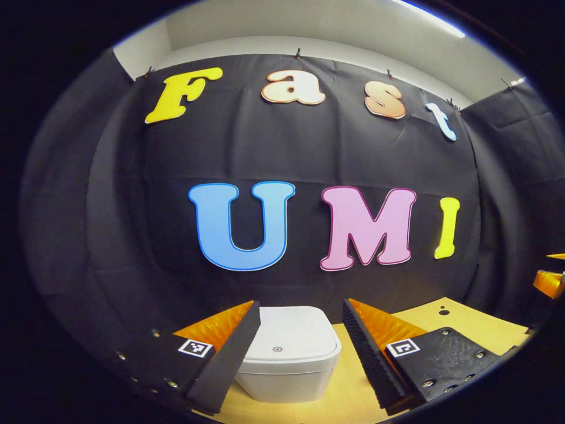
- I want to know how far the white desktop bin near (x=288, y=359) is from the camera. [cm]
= 20.4
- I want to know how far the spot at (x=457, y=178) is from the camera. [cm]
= 54.9
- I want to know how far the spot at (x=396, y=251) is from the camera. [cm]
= 57.6
